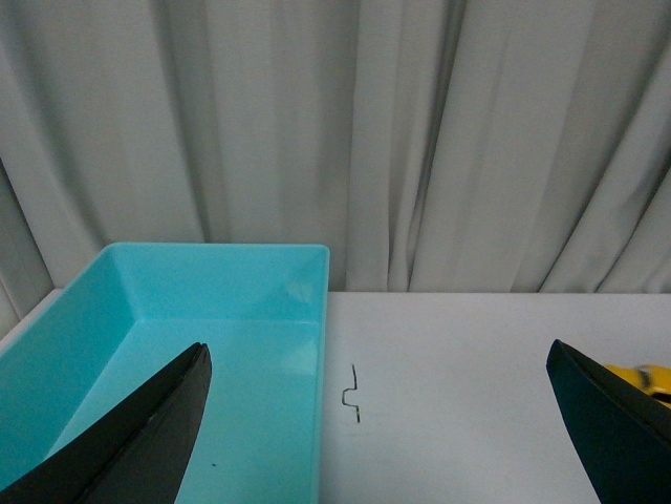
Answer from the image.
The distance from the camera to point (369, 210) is 47.5 cm.
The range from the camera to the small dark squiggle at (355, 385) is 42.5 cm.
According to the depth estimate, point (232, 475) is 33.7 cm from the camera.
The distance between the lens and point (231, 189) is 47.2 cm.
